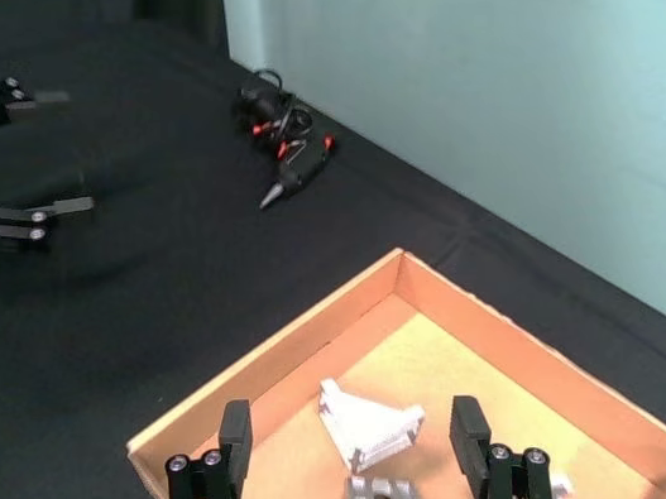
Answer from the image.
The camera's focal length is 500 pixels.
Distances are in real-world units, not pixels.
1. How much distance lies between the point at (276, 289) and the point at (397, 206), point to point? No need to be exact.
Approx. 6 inches
2. How much distance lies between the point at (4, 361) and the point at (541, 108), point to point? No need to be exact.
Approx. 25 inches
3. How much distance lies between the point at (87, 302) and the point at (619, 209), point to point? No need to be exact.
Approx. 24 inches
4. Looking at this photo, is the point at (397, 206) farther from the camera than the point at (276, 289)? Yes or no?
Yes
5. How far away from the viewer does the point at (87, 302) sit? No need to be exact.
Approx. 13 inches
6. What depth does the camera see the point at (4, 361) at? No need to be exact.
Approx. 11 inches
7. Give me the depth of the point at (619, 209). No need to be exact.
Approx. 25 inches
